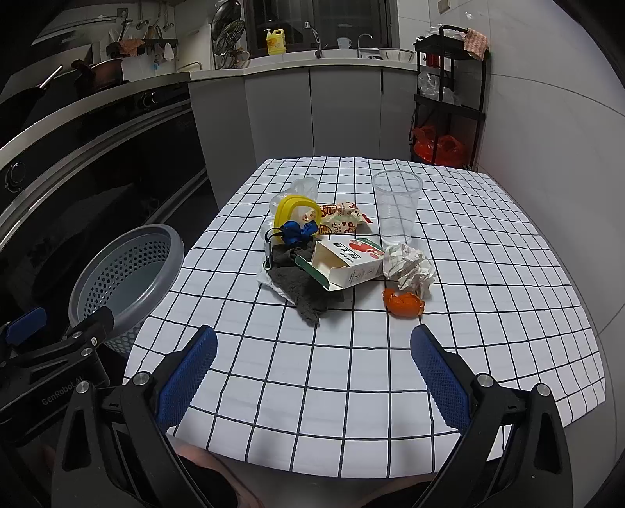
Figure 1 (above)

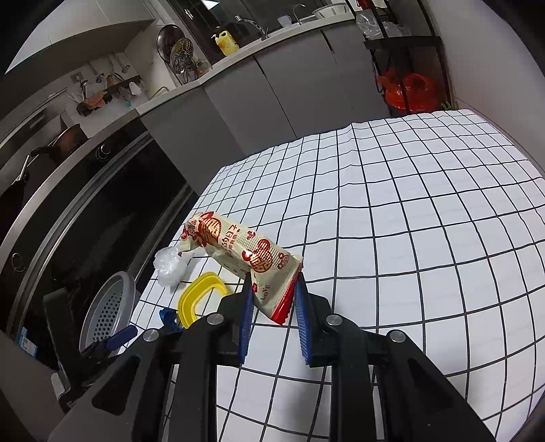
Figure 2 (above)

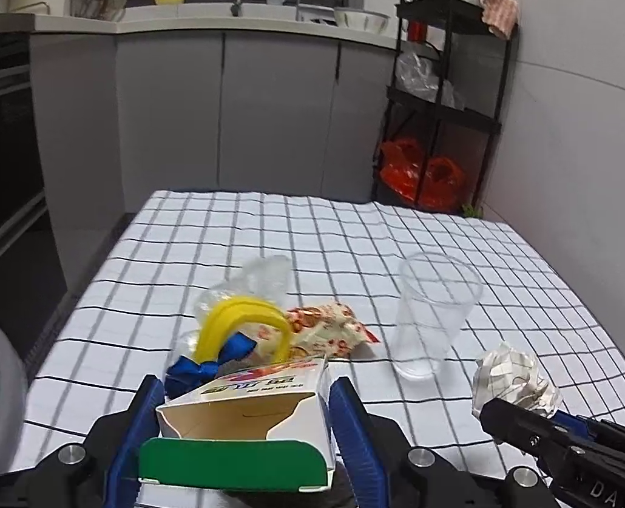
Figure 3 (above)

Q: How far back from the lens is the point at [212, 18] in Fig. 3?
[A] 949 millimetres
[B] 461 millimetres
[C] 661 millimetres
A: A
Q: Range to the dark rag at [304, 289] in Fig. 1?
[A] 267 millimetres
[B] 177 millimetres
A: A
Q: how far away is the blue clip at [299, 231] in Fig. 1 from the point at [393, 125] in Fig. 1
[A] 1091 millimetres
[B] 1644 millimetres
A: A
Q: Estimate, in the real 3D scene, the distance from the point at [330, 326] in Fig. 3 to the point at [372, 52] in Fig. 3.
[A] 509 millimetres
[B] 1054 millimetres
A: B
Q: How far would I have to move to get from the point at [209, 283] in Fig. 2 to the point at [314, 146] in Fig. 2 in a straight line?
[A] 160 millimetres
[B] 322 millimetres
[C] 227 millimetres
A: B
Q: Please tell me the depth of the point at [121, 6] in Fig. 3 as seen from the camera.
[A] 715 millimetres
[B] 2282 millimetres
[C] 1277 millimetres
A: C
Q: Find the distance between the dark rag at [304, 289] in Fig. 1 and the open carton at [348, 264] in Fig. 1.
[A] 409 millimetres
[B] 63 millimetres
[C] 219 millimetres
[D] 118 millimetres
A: B
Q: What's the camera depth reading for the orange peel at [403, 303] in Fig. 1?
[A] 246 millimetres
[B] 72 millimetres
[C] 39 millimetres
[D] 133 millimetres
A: A
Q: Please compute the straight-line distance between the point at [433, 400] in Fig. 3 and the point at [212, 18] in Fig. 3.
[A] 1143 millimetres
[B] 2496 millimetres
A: A
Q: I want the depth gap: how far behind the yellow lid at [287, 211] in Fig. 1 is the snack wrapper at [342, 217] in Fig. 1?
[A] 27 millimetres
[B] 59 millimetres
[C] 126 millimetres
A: B
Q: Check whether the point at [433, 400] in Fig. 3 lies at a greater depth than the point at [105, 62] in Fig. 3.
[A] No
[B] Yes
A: A
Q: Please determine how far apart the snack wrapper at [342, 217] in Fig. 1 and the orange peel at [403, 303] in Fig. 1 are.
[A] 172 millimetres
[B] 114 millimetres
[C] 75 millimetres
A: A
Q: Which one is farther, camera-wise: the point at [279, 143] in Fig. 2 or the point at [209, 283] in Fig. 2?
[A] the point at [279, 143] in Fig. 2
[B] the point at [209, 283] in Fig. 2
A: A
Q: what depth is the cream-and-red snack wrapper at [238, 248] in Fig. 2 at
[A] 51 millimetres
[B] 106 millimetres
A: B
